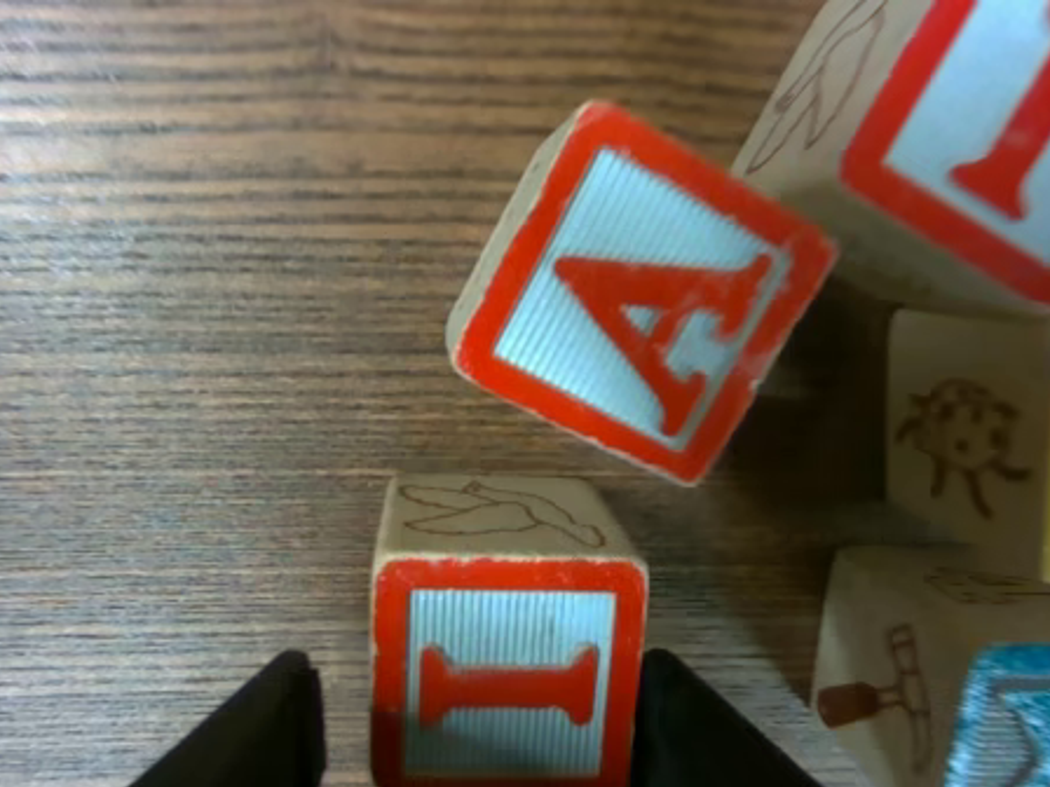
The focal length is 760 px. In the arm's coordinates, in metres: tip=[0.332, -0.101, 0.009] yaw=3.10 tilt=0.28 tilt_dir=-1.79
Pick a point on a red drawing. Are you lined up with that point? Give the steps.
Red drawing: pixel (451, 687)
Where the gripper would land: (475, 692)
Gap right in the image ≈ -0.002 m
Gap up in the image ≈ 0.008 m
Image right, in the arm's axes = (cos(yaw), sin(yaw)) = (cos(3.10), sin(3.10)) = (-0.999, 0.042)
Image up, in the arm's axes = (-sin(yaw), cos(yaw)) = (-0.042, -0.999)
Move = gap right × image right + gap up × image up = -0.002 × (-0.999, 0.042) + 0.008 × (-0.042, -0.999) = (0.002, -0.008) m
Target = tip + move = (0.332, -0.101) + (0.002, -0.008) = (0.334, -0.109) m
Length of the move = √(0.002² + (-0.008)²) = 0.008 m
Lined up (within 0.02 m)? 0.008 < 0.02, so yes
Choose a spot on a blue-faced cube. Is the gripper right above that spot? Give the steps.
Blue-faced cube: pixel (1008, 689)
Where the gripper would land: (475, 692)
Gap right in the image ≈ 0.062 m
Gap up in the image ≈ 0.006 m
Image right, in the arm's axes = (cos(yaw), sin(yaw)) = (cos(3.10), sin(3.10)) = (-0.999, 0.042)
Image up, in the arm's axes = (-sin(yaw), cos(yaw)) = (-0.042, -0.999)
Move = gap right × image right + gap up × image up = 0.062 × (-0.999, 0.042) + 0.006 × (-0.042, -0.999) = (-0.062, -0.003) m
Target = tip + move = (0.332, -0.101) + (-0.062, -0.003) = (0.270, -0.104) m
Length of the move = √((-0.062)² + (-0.003)²) = 0.062 m
Lined up (within 0.02 m)? 0.062 ≥ 0.02, so no
